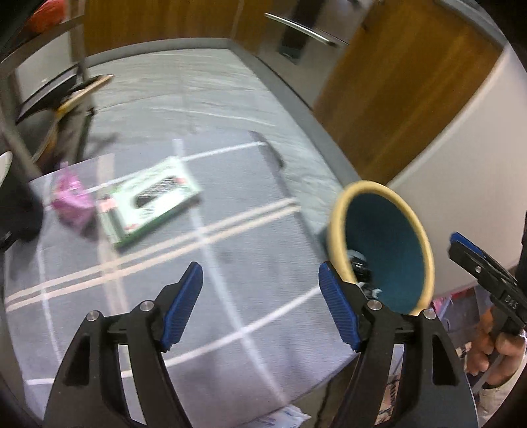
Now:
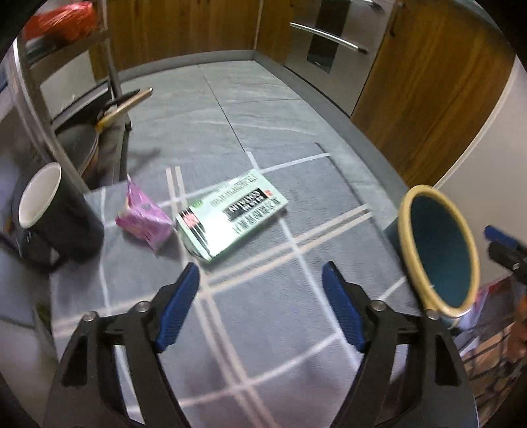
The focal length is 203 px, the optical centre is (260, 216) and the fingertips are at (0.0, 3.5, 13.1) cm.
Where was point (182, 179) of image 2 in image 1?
[113, 166]
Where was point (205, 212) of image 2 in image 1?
[122, 198]
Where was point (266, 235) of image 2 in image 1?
[176, 223]
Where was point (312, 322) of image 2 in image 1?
[212, 315]
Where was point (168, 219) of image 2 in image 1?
[91, 204]
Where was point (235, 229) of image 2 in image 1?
[143, 215]
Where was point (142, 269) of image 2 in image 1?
[68, 249]
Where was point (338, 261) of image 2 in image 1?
[251, 255]
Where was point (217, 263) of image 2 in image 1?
[127, 247]
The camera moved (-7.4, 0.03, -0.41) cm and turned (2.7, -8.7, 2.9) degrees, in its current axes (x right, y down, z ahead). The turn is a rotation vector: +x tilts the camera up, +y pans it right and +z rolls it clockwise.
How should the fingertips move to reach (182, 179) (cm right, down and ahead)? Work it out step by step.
Same point in image 1: (113, 166)
Lens distortion: too large to triangulate
Depth by eye ≈ 27.6 cm
Right of the camera ≈ -11.4 cm
Down from the camera ≈ -5.3 cm
Offset = (right, down, depth) − fingertips = (-11.4, -5.3, 27.6) − (0.0, 3.5, 13.1) = (-11.4, -8.8, 14.5) cm
Between the fingers? no
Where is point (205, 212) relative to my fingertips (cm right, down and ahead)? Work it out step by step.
Same point in image 1: (122, 198)
Lens distortion: too large to triangulate
Depth by eye ≈ 23.3 cm
Right of the camera ≈ -6.6 cm
Down from the camera ≈ -0.4 cm
Offset = (right, down, depth) − fingertips = (-6.6, -0.4, 23.3) − (0.0, 3.5, 13.1) = (-6.6, -3.9, 10.2) cm
Between the fingers? no
